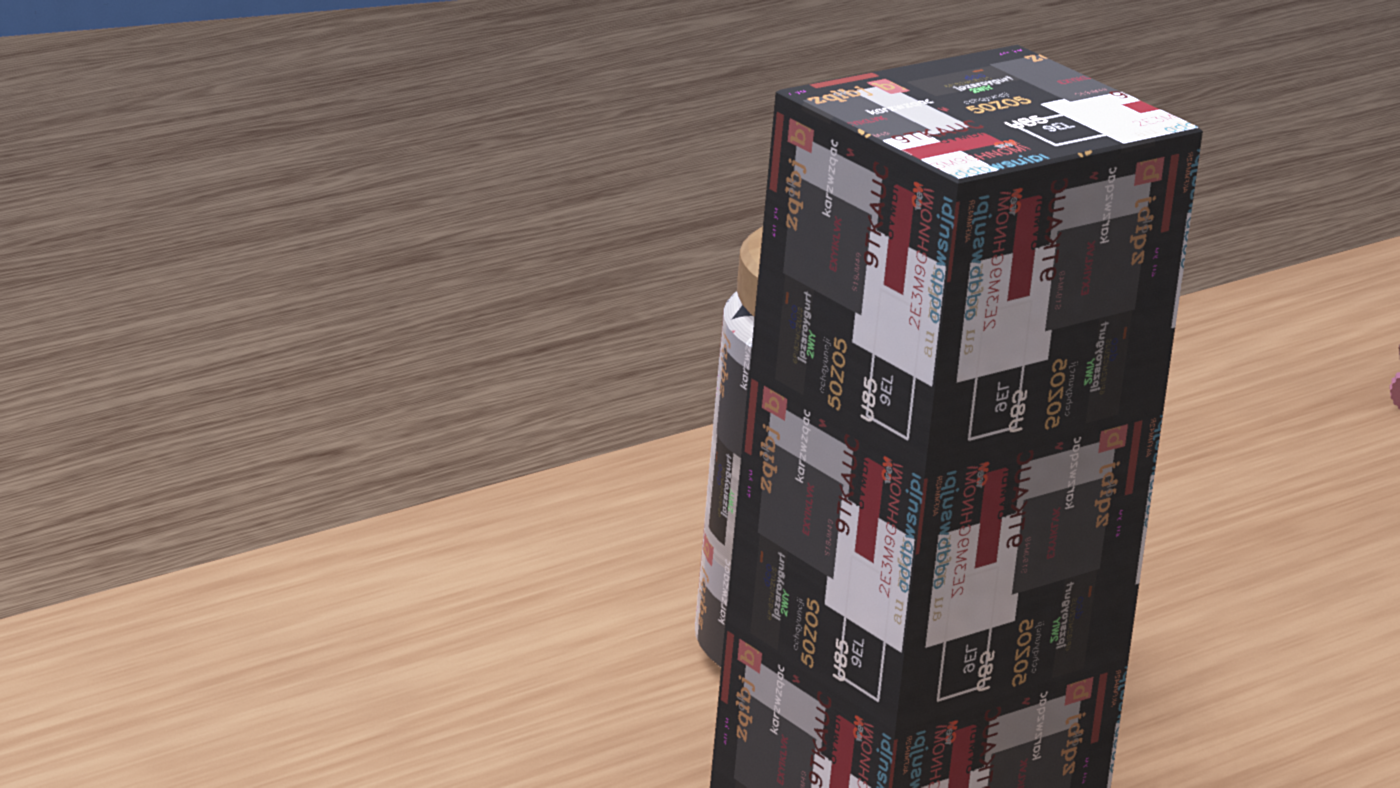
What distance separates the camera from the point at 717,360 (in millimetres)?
2979

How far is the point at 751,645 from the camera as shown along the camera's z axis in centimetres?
102.4

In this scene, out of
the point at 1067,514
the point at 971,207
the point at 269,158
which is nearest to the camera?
the point at 971,207

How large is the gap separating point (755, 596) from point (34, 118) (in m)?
2.380

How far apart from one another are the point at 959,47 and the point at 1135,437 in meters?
2.694

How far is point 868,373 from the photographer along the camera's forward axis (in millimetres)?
966

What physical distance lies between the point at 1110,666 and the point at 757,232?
0.544ft

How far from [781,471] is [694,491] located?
0.808ft

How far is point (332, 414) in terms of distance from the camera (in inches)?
111.72

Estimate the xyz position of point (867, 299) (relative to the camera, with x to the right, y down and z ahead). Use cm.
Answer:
(3.9, -2.2, 96.1)

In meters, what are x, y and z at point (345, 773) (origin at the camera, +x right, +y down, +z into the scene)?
(-0.093, 0.099, 1.069)

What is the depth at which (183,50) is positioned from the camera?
3.495m

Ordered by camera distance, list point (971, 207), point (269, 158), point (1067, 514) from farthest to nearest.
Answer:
point (269, 158) → point (1067, 514) → point (971, 207)

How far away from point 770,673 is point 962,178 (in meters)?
0.156

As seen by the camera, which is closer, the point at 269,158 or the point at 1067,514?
the point at 1067,514

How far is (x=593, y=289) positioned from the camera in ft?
10.115

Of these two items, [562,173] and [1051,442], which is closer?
[1051,442]

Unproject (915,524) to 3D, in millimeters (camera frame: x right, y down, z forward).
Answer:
(51, 31, 963)

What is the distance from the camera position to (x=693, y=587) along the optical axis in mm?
1185

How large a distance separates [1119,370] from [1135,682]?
0.190m

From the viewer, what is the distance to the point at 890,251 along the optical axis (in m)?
0.951

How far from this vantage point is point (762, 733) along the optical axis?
1.027m

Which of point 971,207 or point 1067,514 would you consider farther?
point 1067,514
